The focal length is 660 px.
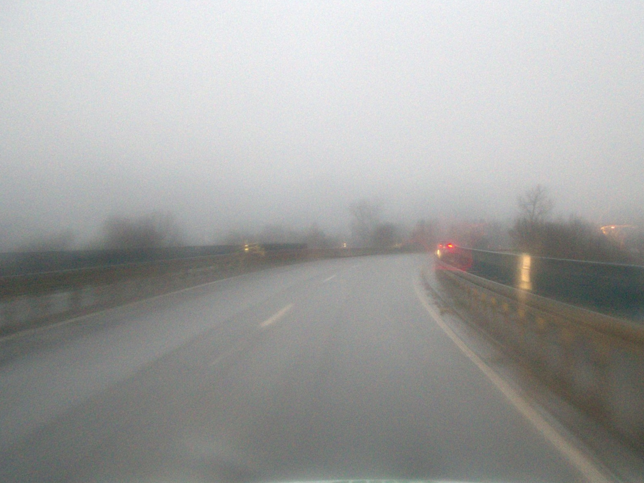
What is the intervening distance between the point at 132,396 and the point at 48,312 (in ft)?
26.8

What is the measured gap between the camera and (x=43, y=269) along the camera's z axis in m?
15.2

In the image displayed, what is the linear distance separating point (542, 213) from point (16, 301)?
9.31 meters

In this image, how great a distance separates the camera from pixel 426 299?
17.2 metres

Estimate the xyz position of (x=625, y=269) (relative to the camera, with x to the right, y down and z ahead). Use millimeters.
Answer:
(4428, 398, 9435)

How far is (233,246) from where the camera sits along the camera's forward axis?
106 ft

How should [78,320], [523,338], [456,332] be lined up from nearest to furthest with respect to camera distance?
[523,338] < [456,332] < [78,320]

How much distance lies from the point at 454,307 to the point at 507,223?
4.77 metres

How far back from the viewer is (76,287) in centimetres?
1485

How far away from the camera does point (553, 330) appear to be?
1024cm

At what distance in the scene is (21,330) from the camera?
419 inches

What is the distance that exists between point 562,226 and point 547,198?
1.60 feet

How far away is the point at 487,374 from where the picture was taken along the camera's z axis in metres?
7.88

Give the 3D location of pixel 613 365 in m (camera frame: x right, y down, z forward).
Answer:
(3.42, 1.39, 7.59)

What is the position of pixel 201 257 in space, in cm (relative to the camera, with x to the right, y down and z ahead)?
(-502, 66, 2769)

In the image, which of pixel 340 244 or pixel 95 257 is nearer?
pixel 95 257

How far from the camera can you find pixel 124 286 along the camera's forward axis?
57.7ft

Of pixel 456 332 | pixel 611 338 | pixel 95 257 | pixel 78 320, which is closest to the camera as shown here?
pixel 611 338

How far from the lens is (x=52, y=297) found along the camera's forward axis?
44.6 feet

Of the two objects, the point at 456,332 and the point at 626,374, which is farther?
the point at 456,332

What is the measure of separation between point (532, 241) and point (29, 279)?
8.84 metres

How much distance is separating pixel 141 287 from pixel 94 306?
17.0ft
